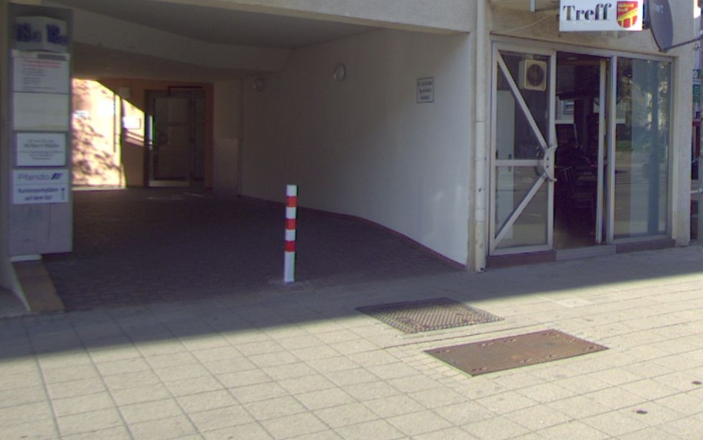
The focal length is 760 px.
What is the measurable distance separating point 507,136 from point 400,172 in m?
1.67

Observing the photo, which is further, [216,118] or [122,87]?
[122,87]

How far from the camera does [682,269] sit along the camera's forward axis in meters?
8.41

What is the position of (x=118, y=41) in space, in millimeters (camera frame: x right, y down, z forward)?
(-3011, -2295, 10701)

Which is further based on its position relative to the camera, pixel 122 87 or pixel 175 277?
pixel 122 87

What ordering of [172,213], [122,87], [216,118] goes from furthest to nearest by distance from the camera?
1. [122,87]
2. [216,118]
3. [172,213]

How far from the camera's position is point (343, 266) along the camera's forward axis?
8.49m

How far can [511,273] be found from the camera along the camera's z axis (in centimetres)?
823

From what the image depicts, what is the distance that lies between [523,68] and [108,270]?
16.1 ft

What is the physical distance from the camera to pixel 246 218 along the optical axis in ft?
37.0

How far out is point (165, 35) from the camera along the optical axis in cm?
1137

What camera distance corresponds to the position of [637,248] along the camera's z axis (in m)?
9.85

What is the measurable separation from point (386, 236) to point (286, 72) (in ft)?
14.7

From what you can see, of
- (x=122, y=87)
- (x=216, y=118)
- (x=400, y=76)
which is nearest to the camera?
(x=400, y=76)

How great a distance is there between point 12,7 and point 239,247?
3.17m

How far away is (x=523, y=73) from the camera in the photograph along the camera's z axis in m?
8.88

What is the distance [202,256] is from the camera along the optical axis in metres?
8.55

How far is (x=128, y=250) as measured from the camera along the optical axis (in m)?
8.64

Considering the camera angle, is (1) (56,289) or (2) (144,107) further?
(2) (144,107)

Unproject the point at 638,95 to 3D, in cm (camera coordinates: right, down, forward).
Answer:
(388, -161, 982)

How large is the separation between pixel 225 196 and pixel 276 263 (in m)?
7.03

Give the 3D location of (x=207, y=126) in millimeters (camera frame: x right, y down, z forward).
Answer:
(-3123, -2018, 17785)

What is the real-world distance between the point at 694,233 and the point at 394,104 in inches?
205
